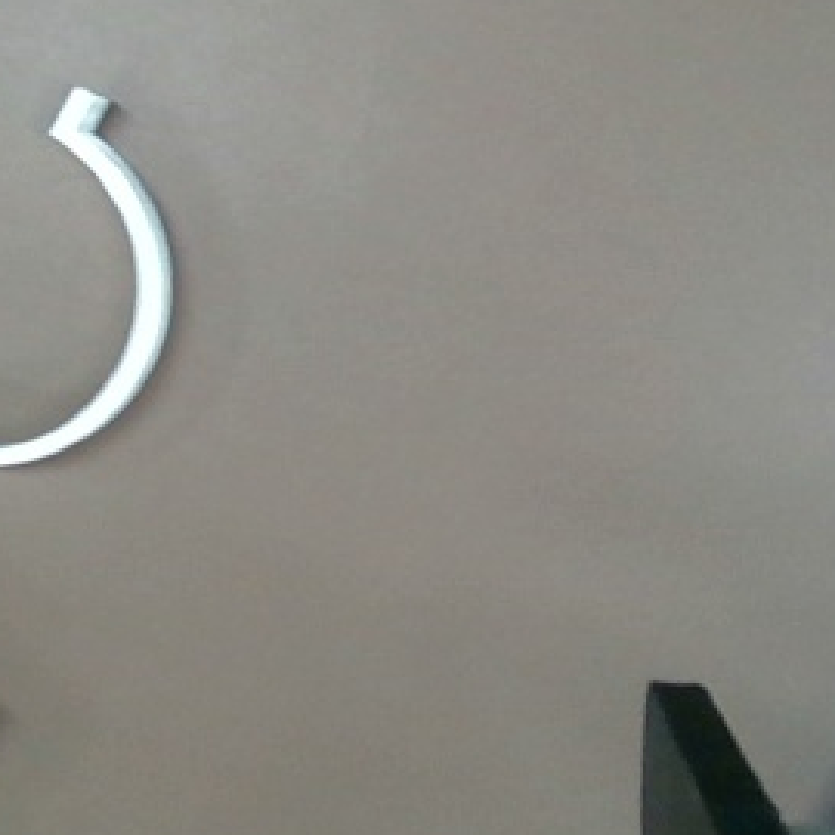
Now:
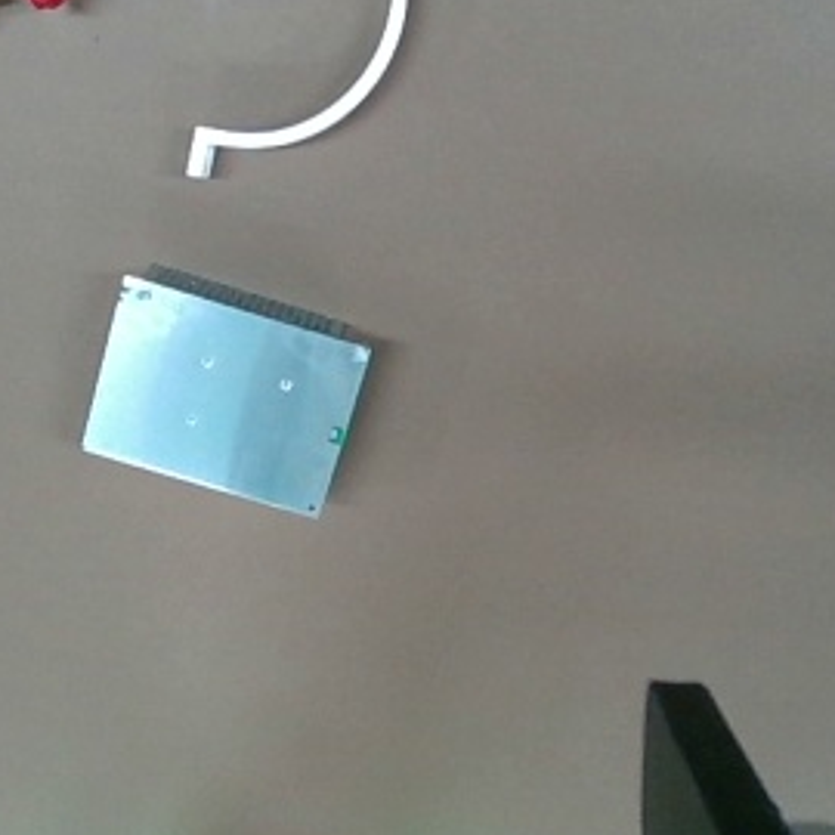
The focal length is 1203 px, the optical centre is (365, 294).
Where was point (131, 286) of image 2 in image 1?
out of view
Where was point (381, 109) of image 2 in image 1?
[89, 463]
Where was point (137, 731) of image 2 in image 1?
out of view
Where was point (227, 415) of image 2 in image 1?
out of view
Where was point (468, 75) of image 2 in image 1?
[185, 466]
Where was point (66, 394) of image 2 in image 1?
out of view
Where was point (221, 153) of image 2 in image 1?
out of view
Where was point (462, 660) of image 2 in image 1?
out of view
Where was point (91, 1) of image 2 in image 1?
out of view
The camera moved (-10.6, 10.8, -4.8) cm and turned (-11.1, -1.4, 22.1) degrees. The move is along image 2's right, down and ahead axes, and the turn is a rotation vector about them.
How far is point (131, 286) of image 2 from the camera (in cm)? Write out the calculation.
Match in image 1: out of view, so can't triangulate
Depth by eye ≈ 60.3 cm
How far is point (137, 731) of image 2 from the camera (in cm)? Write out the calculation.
Match in image 1: out of view, so can't triangulate
Depth by eye ≈ 70.7 cm
